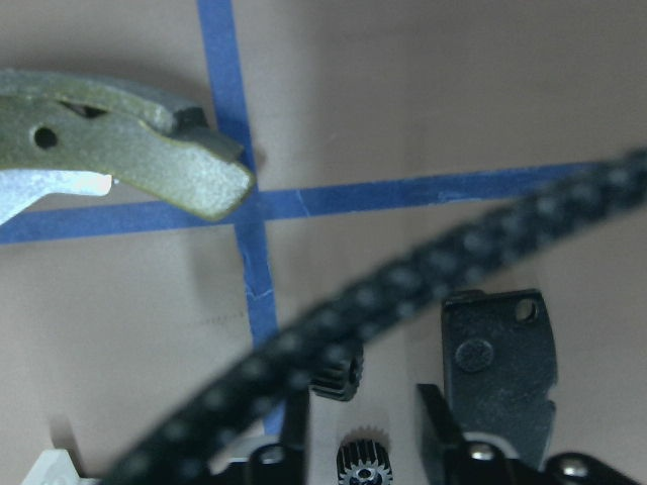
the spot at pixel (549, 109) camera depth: 0.153 m.
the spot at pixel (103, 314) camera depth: 0.167 m.
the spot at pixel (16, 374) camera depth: 0.172 m.
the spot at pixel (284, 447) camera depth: 0.117 m.
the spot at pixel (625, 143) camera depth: 0.158 m.
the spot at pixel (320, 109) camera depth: 0.149 m.
